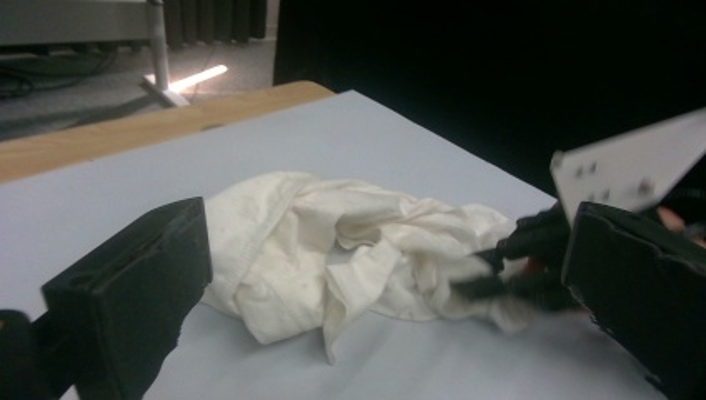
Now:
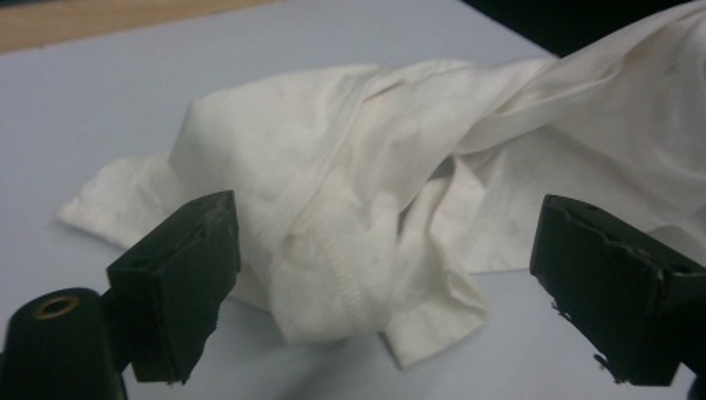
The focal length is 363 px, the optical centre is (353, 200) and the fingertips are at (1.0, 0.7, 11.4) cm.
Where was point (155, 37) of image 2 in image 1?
[168, 149]
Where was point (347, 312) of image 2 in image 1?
[294, 319]
